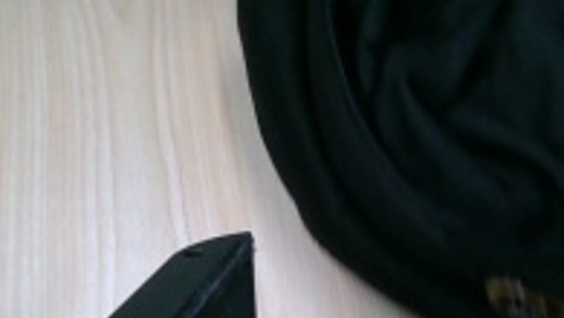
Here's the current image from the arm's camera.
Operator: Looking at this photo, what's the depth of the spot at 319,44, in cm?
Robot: approx. 19.9 centimeters
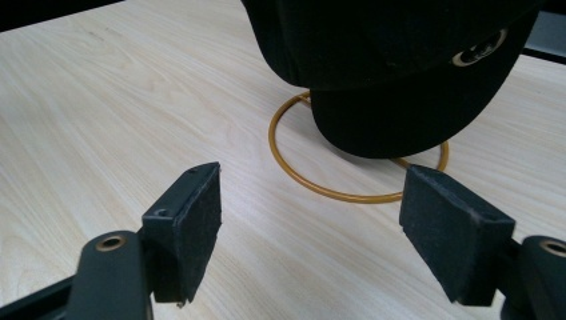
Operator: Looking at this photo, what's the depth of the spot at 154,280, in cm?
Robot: approx. 6.9 centimeters
